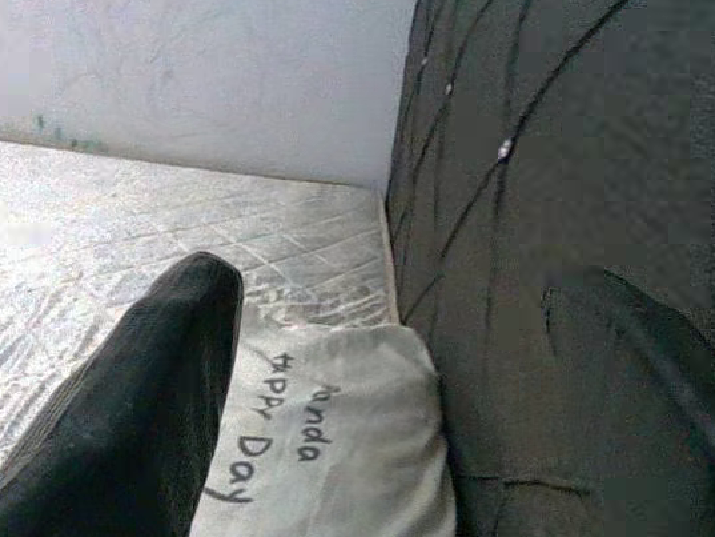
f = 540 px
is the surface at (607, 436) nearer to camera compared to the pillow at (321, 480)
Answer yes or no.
Yes.

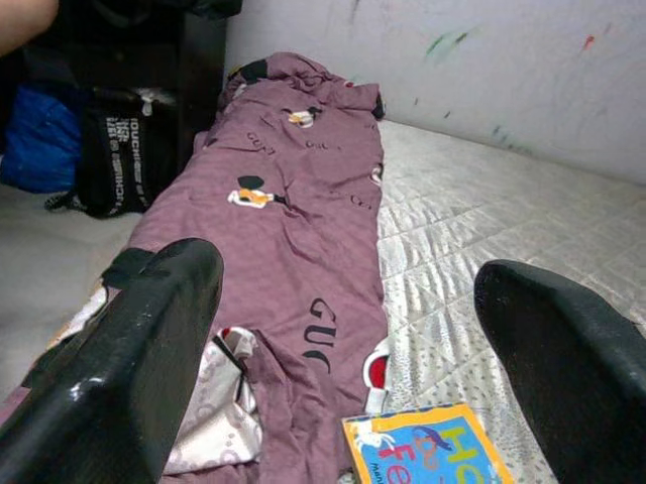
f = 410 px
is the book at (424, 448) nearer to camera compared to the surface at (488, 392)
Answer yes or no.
Yes.

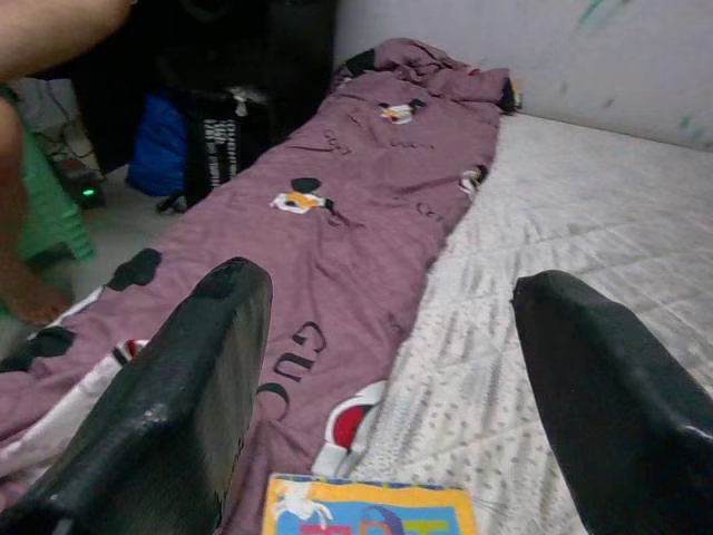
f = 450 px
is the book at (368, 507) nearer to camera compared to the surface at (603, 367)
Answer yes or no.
No.

